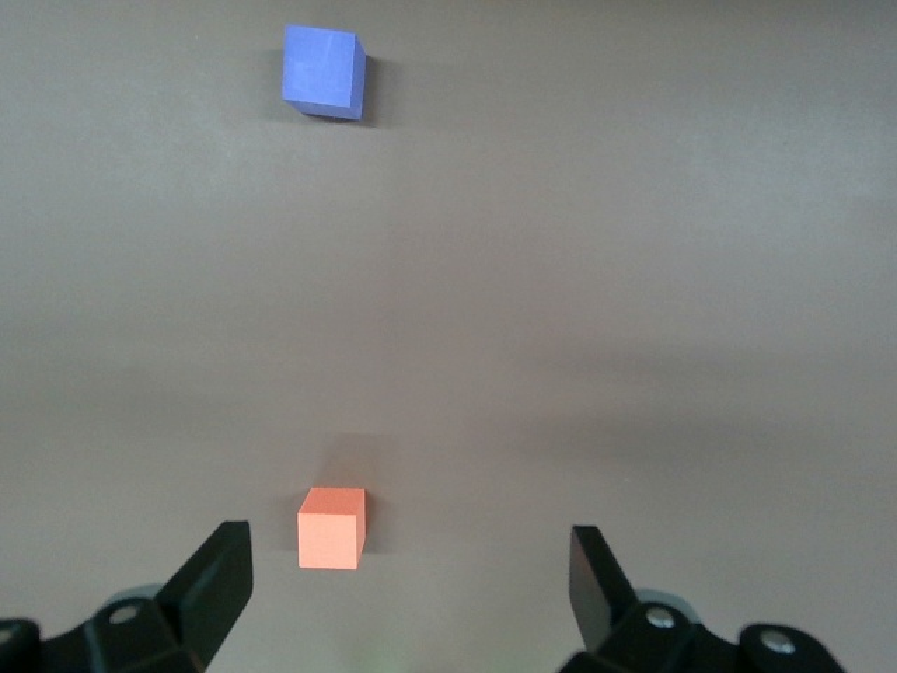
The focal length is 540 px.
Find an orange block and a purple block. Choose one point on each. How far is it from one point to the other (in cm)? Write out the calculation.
Orange block: at (332, 527), depth ≈ 55.6 cm
Purple block: at (324, 73), depth ≈ 46.3 cm
Difference in the image plane ≈ 42.3 cm
Depth difference = 55.6 - 46.3 = 9.3 cm
Distance = √(difference in the image plane² + depth difference²) = √(42.3² + 9.3²) = 43.3 cm
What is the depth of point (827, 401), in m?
0.596
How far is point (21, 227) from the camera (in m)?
0.544
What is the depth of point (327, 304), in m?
0.566
